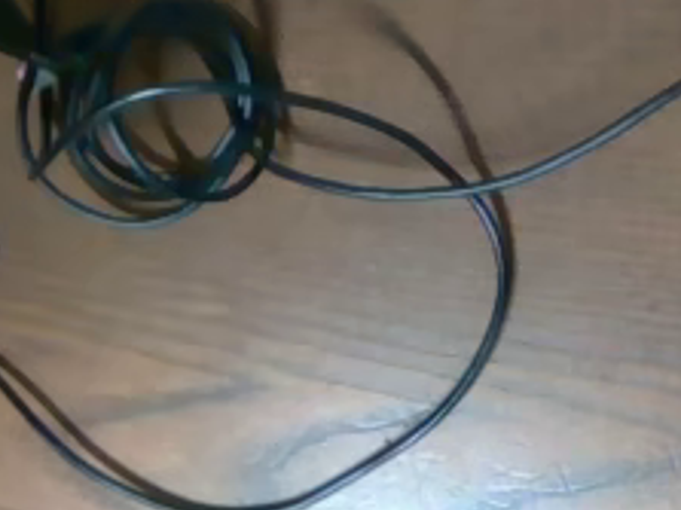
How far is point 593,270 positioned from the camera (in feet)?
1.250

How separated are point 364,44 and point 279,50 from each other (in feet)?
0.122

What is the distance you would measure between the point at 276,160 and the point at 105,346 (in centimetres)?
11.3

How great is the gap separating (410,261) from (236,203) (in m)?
0.080

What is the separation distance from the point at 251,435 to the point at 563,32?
209 millimetres

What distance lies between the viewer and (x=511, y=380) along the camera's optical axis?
15.35 inches

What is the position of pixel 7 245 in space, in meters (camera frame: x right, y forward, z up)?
(-0.149, 0.461, 0.004)

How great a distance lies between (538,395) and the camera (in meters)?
0.386

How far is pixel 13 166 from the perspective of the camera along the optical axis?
0.460 meters

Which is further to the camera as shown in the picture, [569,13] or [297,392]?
[297,392]

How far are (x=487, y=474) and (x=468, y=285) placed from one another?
0.076m

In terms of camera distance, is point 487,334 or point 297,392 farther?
point 297,392

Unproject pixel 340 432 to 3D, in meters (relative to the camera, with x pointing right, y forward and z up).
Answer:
(0.001, 0.411, -0.074)

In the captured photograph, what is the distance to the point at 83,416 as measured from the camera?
448 millimetres

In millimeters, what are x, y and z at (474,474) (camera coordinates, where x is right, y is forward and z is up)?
(55, 394, -89)

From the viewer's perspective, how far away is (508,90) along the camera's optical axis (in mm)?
393

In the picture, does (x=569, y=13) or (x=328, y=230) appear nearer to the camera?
(x=569, y=13)

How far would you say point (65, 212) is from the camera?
452mm

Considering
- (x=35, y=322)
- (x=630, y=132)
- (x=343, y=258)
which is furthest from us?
(x=35, y=322)

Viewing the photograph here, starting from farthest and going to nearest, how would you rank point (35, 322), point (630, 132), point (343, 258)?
point (35, 322) → point (343, 258) → point (630, 132)

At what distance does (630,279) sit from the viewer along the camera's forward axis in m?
0.377

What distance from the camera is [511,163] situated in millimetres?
392

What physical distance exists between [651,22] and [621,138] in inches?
1.79
